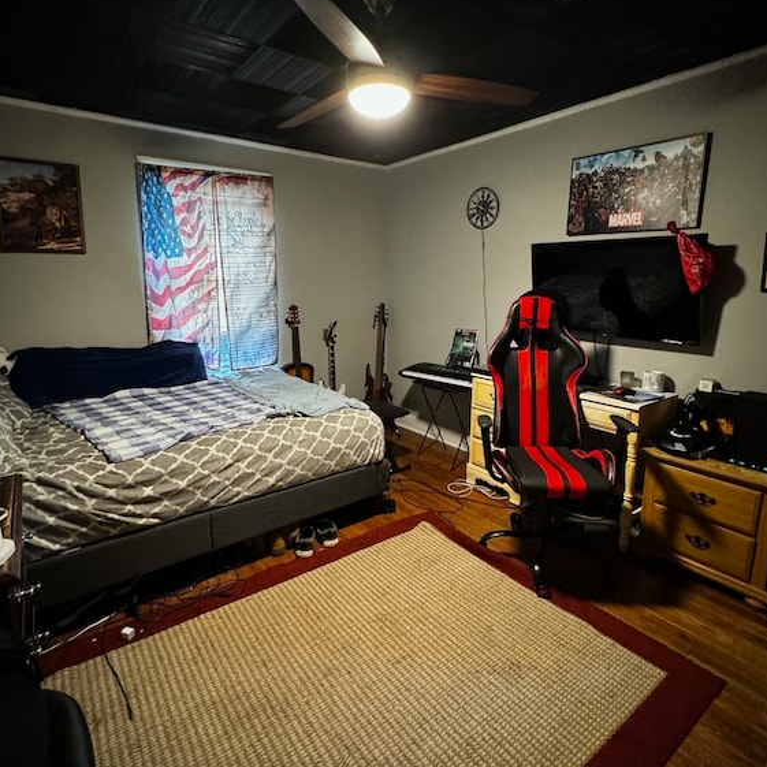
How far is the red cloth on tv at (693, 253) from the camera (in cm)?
248.6
